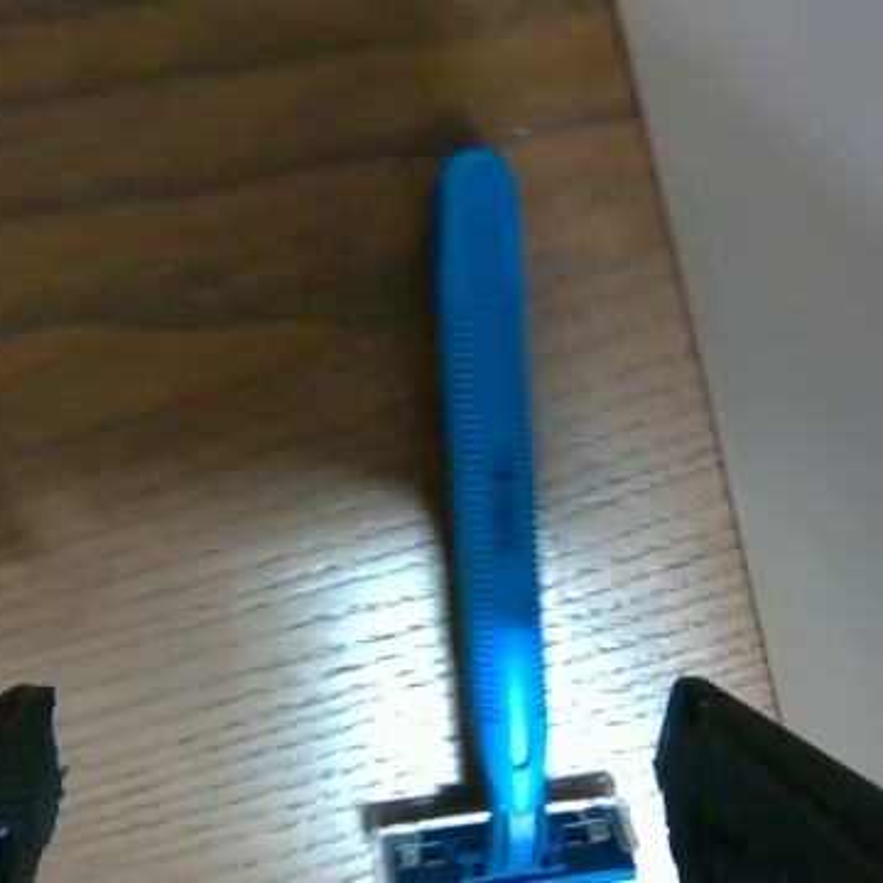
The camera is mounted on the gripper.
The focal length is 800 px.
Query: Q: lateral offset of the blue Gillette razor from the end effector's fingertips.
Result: 0.032 m to the right
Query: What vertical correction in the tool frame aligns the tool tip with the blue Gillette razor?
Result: 0.036 m down
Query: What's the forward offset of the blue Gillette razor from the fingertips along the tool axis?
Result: 0.012 m
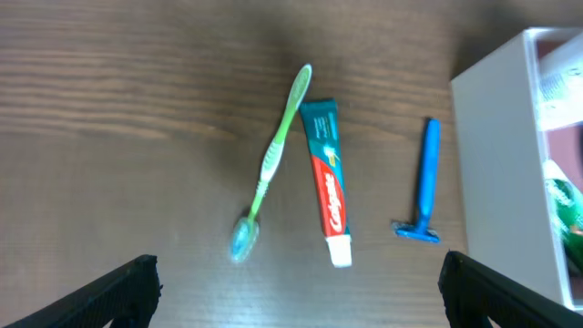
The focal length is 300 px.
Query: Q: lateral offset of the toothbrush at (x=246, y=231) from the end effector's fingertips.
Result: 0.038 m to the left
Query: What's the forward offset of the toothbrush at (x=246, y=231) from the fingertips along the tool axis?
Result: 0.121 m
